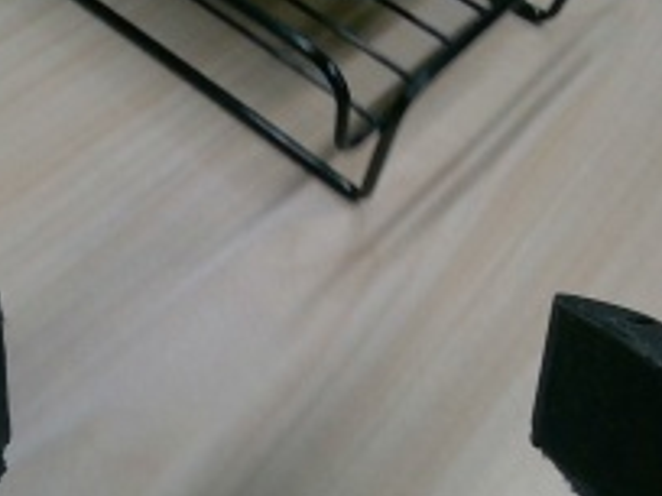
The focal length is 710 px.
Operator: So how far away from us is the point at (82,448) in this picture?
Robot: That's 15.3 centimetres.
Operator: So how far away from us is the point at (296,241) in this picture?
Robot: That's 19.4 centimetres.
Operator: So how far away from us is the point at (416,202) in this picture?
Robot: That's 20.9 centimetres.
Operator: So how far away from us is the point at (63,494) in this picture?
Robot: That's 14.6 centimetres.
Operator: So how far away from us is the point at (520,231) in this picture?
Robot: That's 21.0 centimetres.
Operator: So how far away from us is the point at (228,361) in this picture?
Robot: That's 17.1 centimetres.
